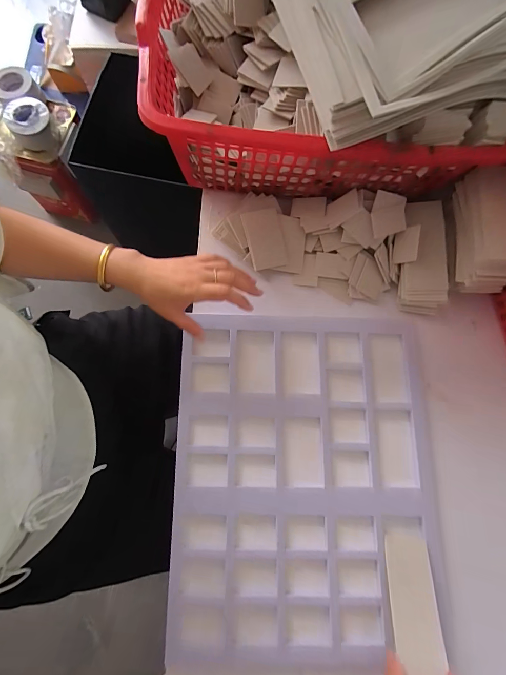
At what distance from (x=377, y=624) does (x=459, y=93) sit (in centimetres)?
61.4

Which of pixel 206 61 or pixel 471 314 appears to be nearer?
pixel 206 61

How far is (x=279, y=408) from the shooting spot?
1.465ft

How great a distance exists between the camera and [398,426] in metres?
0.466

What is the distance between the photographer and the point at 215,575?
409 mm

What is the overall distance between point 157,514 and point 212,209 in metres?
0.490

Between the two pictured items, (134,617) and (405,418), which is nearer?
(405,418)

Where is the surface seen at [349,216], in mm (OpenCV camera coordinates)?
(140, -178, 460)

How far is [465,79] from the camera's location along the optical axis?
0.305 m

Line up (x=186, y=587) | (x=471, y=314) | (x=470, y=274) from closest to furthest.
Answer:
(x=186, y=587) < (x=470, y=274) < (x=471, y=314)

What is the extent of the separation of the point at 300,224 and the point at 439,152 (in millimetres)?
192

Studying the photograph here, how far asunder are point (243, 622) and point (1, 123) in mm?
1328

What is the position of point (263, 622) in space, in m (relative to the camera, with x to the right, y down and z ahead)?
(0.011, 0.346, 0.403)

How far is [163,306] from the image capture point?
39.7cm

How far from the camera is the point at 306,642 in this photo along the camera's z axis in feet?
1.329

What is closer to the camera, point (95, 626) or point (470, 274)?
point (470, 274)

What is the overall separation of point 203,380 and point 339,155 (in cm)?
33.7

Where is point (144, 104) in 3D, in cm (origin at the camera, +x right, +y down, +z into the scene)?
(-12.7, -27.3, 34.6)

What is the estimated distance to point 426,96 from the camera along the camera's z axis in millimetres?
305

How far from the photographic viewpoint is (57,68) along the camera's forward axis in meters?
1.099

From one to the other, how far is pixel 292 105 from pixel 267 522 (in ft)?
1.805

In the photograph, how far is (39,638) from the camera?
1.020 meters

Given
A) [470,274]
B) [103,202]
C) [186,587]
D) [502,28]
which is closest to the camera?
[502,28]
